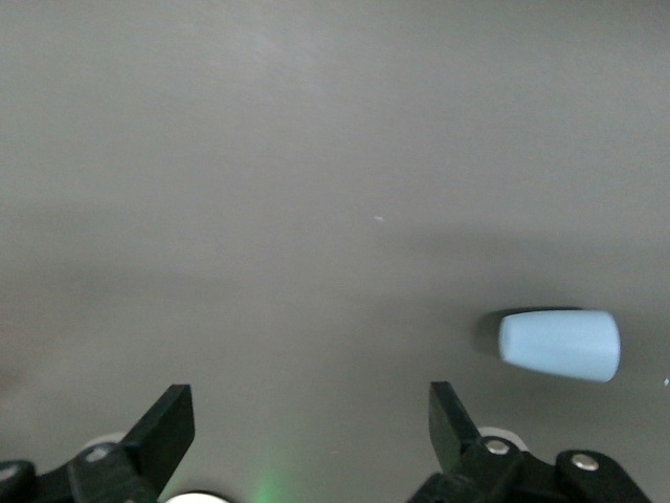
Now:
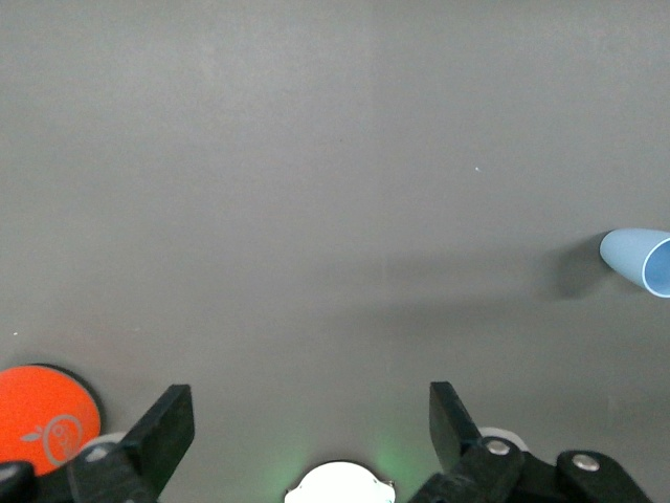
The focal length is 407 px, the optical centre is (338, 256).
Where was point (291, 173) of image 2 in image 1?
[170, 189]
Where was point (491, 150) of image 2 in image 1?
[396, 200]
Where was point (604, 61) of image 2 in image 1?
[544, 117]
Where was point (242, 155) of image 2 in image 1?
[119, 161]
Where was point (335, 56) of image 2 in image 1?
[225, 65]
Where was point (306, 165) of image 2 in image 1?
[186, 182]
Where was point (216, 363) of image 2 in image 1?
[85, 370]
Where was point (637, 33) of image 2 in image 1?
[587, 89]
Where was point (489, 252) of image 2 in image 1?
[382, 312]
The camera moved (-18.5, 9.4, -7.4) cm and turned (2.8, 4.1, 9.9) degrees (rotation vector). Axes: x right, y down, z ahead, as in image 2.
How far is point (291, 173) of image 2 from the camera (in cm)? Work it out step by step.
Same point in image 1: (170, 189)
Lens distortion: small
Without the rotation = (170, 189) rotated by (-2.8, -4.1, -9.9) degrees = (128, 240)
Parallax in x = 128 - 291 = -163 px
Pixels from centre = 128 - 338 = -210 px
Depth = (focal length * move right - pixels from centre * move ahead) / parallax = (407 * (-18.5) - (-210) * (-7.4)) / (-163) = (-7529.5 - 1554) / (-163) = -9083.5 / (-163) = 55.7 cm
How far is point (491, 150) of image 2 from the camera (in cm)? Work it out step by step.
Same point in image 1: (396, 200)
Lens distortion: small
Without the rotation = (396, 200) rotated by (-2.8, -4.1, -9.9) degrees = (358, 214)
Parallax in x = 358 - 491 = -133 px
Pixels from centre = 358 - 338 = 20 px
Depth = (focal length * move right - pixels from centre * move ahead) / parallax = (407 * (-18.5) - 20 * (-7.4)) / (-133) = (-7529.5 - (-148)) / (-133) = -7381.5 / (-133) = 55.5 cm
